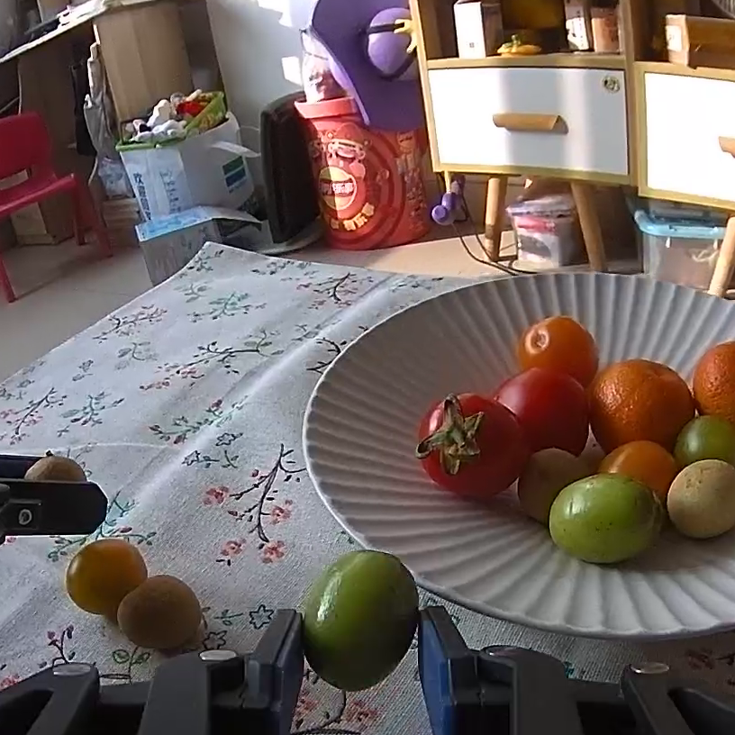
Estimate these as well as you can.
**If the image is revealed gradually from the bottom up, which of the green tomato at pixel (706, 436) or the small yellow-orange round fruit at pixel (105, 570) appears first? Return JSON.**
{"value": "the small yellow-orange round fruit"}

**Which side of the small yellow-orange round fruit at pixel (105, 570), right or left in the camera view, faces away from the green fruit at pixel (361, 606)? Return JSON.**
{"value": "left"}

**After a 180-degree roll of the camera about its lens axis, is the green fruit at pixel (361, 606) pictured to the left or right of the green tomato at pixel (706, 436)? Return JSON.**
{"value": "right"}

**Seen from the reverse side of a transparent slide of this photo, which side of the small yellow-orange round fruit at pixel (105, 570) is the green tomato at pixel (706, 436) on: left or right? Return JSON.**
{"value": "left"}

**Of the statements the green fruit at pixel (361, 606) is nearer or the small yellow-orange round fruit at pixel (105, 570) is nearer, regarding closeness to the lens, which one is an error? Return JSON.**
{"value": "the small yellow-orange round fruit is nearer"}

